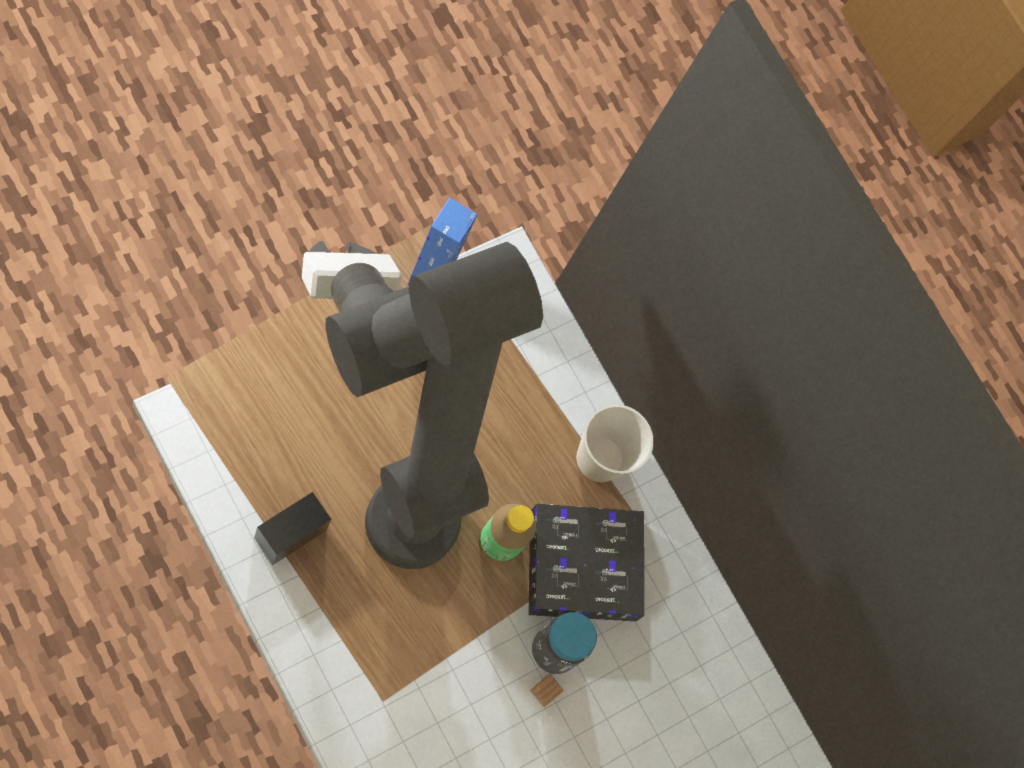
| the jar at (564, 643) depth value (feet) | 7 |
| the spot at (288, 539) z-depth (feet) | 7 |
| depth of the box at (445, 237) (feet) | 7 |
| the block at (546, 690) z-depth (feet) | 7 |
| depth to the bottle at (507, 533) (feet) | 7 |
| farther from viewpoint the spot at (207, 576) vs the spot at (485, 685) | spot at (207, 576) |
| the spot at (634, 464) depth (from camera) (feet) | 7 |
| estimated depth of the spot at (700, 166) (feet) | 7 |
